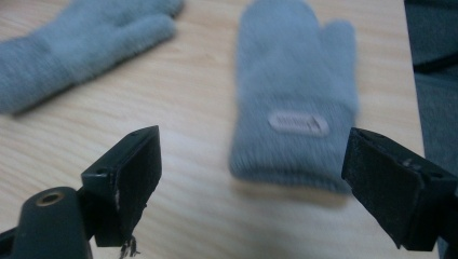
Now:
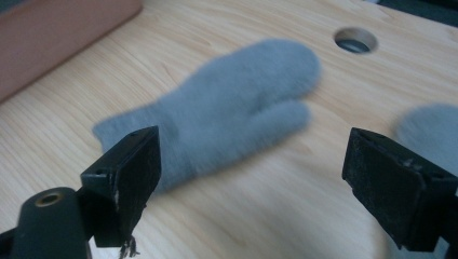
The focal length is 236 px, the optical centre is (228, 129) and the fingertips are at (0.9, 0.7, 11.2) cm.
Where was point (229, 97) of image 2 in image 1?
[94, 13]
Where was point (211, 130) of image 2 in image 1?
[79, 38]
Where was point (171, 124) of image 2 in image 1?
[43, 43]
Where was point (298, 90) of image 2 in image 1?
[161, 8]
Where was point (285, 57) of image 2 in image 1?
out of view
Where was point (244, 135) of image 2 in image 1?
[112, 39]
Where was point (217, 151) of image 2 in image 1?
[88, 52]
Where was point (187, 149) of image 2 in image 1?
[58, 55]
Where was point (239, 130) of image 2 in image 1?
[108, 36]
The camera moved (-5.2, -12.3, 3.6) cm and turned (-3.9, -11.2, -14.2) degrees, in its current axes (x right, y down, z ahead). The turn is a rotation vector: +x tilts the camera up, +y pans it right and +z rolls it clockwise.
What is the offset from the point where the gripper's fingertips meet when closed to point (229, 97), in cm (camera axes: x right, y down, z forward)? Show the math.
Match in image 1: (94, 13)
Lens distortion: small
Corrected for the turn = (94, 13) rotated by (3.9, 11.2, 14.2) degrees = (177, -21)
Disparity in y = -21 − 97 = -118 px
Pixels from centre = -21 − 129 = -150 px
Depth = (focal length × move down − pixels from centre × move ahead) / disparity = (236 × (-12.3) − (-150) × 3.6) / (-118) = (-2902.8 − (-540)) / (-118) = -2362.8 / (-118) = 20.0 cm
Right of the camera = (x − centre x) × depth / focal length = (229 − 228) × 20.0 / 236 = 0.1 cm
Down from the camera = (y − centre y) × depth / focal length = (97 − 129) × 20.0 / 236 = -2.7 cm
From the fingertips = (right, down, depth) − fingertips = (0.1, -2.7, 20.0) − (0.9, 0.7, 11.2) = (-0.8, -3.4, 8.8) cm
Would closing now pinch that exact spot? no
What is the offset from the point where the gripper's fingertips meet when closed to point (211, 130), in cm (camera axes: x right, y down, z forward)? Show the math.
Match in image 1: (79, 38)
Lens distortion: small
Corrected for the turn = (79, 38) rotated by (3.9, 11.2, 14.2) degrees = (159, 1)
Disparity in y = 1 − 130 = -129 px
Pixels from centre = 1 − 129 = -128 px
Depth = (focal length × move down − pixels from centre × move ahead) / disparity = (236 × (-12.3) − (-128) × 3.6) / (-129) = (-2902.8 − (-460.8)) / (-129) = -2442 / (-129) = 18.9 cm
Right of the camera = (x − centre x) × depth / focal length = (211 − 228) × 18.9 / 236 = -1.4 cm
Down from the camera = (y − centre y) × depth / focal length = (130 − 129) × 18.9 / 236 = 0.1 cm
From the fingertips = (right, down, depth) − fingertips = (-1.4, 0.1, 18.9) − (0.9, 0.7, 11.2) = (-2.3, -0.6, 7.7) cm
Would closing now pinch that exact spot? no
